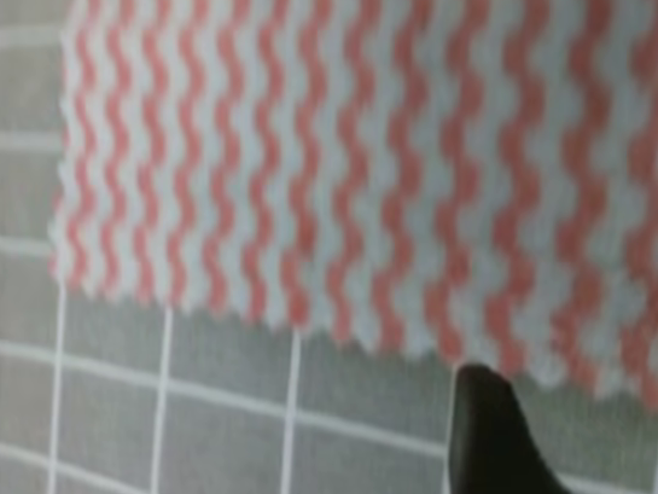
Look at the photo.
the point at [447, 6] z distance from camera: 18.9 centimetres
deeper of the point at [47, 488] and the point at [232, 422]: The point at [47, 488]
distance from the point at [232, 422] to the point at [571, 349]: 10.1 centimetres
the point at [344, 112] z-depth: 20.2 centimetres
